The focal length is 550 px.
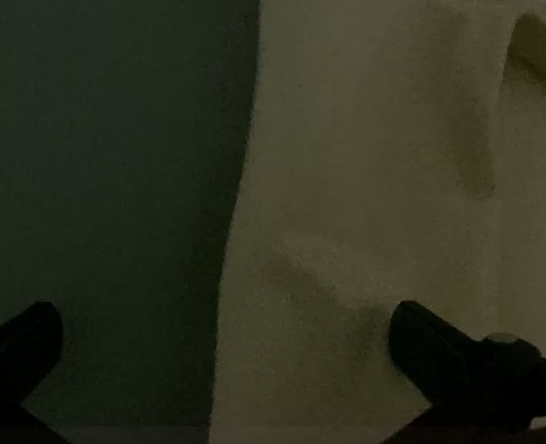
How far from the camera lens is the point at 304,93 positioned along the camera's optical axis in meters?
0.173

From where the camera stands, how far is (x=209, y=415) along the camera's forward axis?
156 millimetres

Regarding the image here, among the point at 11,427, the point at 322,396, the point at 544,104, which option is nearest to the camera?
the point at 11,427

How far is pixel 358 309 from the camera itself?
0.154 m

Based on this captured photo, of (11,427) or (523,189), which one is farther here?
(523,189)

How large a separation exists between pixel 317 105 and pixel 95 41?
0.264 feet

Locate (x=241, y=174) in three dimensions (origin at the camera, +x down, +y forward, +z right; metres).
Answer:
(-0.015, 0.172, -0.010)

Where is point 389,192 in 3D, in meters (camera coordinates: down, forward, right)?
(-0.009, 0.169, 0.037)

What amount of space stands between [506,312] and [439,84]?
0.081 meters

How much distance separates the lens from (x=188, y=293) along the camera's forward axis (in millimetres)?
163

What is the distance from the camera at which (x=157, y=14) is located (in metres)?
0.181

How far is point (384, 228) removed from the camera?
16.6 centimetres

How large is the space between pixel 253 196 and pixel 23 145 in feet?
0.255

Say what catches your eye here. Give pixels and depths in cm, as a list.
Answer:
- cream garment (482, 87): 17.2 cm

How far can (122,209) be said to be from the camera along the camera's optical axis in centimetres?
16.5

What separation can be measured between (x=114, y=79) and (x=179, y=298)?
76mm

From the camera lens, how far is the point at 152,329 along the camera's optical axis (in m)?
0.159
